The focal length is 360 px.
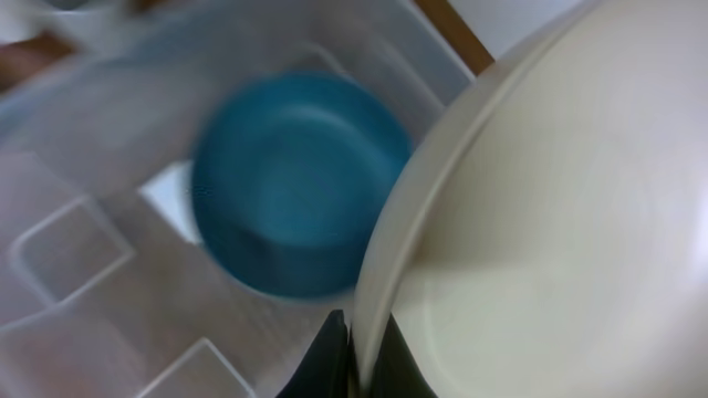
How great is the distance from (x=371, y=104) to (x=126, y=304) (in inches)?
11.39

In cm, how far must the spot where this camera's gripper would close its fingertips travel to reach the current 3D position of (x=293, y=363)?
28.1

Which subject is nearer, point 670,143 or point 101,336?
point 670,143

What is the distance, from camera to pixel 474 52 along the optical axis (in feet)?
1.497

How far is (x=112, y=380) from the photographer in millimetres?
307

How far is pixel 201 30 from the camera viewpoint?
38.3cm

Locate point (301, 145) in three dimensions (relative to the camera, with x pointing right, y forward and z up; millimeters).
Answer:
(-49, 356, 52)

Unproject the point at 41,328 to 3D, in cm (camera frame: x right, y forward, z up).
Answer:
(-26.4, 30.3, -11.2)

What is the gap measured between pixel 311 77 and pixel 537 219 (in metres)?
0.273

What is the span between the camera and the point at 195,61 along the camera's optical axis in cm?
37.5

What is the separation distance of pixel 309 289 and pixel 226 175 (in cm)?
13.0

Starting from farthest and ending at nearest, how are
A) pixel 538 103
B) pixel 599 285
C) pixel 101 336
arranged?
pixel 101 336 → pixel 599 285 → pixel 538 103

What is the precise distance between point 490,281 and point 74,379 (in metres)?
0.362

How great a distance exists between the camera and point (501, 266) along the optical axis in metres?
0.104

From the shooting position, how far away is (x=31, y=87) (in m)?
0.337

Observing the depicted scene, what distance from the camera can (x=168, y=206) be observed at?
0.340 metres

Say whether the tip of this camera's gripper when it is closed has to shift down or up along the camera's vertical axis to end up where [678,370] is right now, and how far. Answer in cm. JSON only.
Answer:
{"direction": "down", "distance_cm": 2.6}

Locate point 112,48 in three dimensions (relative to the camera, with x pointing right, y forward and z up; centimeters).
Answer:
(-24.1, 35.9, 15.2)

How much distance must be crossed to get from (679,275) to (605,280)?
0.090 feet

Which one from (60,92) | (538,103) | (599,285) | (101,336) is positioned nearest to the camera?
(538,103)

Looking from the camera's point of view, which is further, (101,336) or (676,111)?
(101,336)

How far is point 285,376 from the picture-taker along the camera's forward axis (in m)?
0.338

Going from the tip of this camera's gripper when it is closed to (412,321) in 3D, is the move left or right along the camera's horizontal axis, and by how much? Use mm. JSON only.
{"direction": "right", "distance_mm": 18}

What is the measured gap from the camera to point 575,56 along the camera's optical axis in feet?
0.277

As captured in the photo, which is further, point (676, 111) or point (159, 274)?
point (159, 274)

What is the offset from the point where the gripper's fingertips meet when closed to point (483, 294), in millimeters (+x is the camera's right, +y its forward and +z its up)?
(40, 11, 6)

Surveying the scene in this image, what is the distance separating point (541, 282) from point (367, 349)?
66 mm
